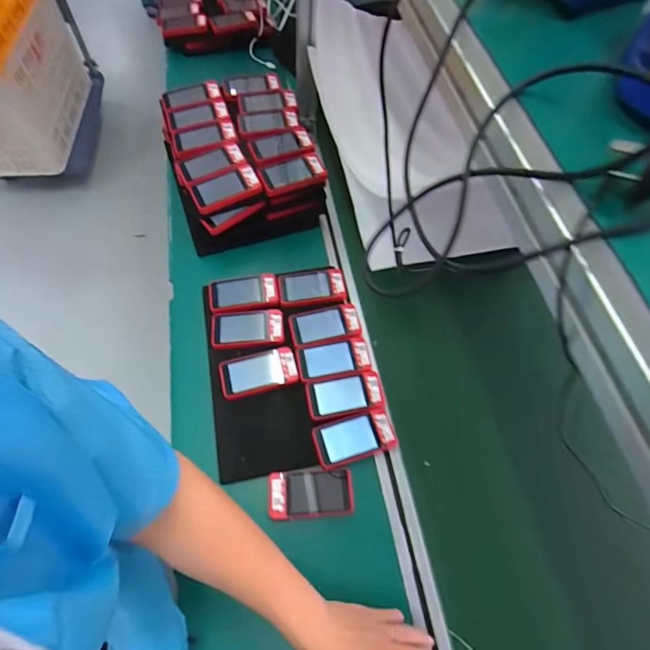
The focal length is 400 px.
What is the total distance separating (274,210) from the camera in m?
0.779

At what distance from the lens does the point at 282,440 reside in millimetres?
621

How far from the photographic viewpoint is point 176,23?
1.084 meters

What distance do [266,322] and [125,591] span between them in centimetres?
41.9

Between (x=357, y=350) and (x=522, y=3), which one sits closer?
(x=522, y=3)

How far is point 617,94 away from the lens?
276 millimetres

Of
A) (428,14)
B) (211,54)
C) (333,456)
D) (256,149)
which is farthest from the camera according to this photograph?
(211,54)

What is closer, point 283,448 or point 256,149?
point 283,448

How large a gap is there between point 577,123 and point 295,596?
1.559 ft

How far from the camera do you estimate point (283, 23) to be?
111.4 centimetres

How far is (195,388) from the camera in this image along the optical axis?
653mm

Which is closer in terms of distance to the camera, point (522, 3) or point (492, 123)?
point (492, 123)

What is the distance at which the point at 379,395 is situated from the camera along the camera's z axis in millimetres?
647

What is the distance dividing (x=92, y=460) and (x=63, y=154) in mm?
1820

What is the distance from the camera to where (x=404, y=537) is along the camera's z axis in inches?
22.46

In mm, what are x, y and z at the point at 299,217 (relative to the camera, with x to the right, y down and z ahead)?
(-51, -215, 811)

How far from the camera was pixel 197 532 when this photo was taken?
36.5 centimetres

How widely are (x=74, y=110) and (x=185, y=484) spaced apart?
2012 mm

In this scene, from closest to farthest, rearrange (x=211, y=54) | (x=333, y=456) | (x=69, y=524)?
(x=69, y=524) < (x=333, y=456) < (x=211, y=54)

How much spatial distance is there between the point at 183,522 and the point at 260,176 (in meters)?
0.574

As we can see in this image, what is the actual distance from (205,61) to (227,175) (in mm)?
561

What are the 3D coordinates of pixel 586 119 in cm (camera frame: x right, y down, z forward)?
(19.0, -15.0, 29.4)

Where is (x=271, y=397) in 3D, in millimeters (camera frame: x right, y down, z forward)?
(-85, 115, 639)
